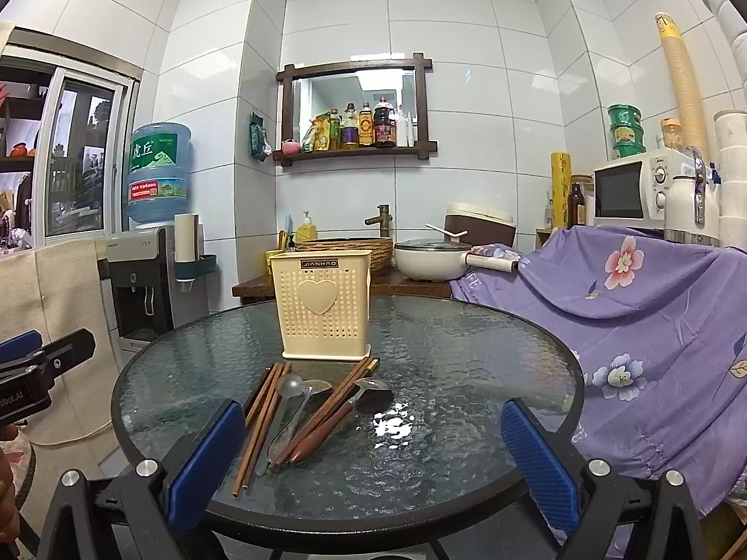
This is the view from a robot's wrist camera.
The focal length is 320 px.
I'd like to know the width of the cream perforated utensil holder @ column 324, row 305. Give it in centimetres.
About 13.4 centimetres across.

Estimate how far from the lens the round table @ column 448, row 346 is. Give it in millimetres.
513 millimetres from the camera.

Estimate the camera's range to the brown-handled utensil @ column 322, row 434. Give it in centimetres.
Around 27.5 centimetres.

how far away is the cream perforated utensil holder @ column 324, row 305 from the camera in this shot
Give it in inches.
It's 17.5 inches away.

